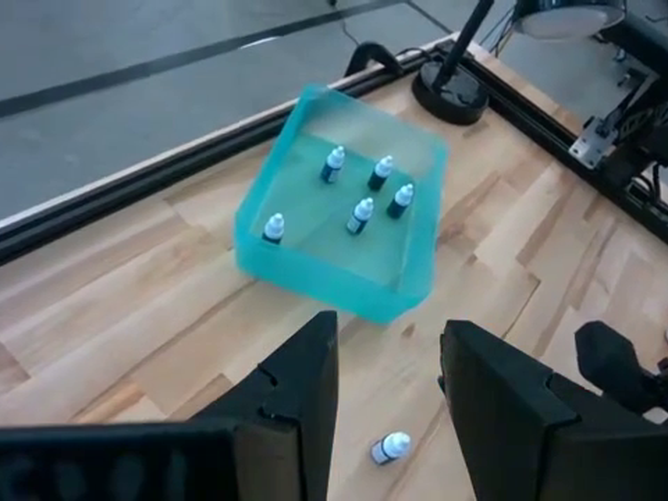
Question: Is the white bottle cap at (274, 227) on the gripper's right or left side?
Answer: left

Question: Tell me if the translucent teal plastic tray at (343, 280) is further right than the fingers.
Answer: No.

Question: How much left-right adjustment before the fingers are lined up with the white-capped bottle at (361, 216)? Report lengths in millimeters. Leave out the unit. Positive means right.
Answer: -5

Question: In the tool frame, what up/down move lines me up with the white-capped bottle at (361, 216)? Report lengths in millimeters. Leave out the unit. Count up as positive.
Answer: -63

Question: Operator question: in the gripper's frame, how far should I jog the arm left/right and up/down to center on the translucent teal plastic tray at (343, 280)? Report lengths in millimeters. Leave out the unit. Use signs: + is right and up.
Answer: (-21, -96)

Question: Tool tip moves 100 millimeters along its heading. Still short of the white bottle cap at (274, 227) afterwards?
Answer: Yes.

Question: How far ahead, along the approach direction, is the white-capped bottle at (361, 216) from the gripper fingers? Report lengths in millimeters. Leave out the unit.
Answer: 342

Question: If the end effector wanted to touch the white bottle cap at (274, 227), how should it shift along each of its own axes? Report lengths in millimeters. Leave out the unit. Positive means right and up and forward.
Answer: (-84, -62, 298)

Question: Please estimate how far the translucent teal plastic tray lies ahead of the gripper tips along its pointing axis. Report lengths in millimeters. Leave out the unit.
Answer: 257

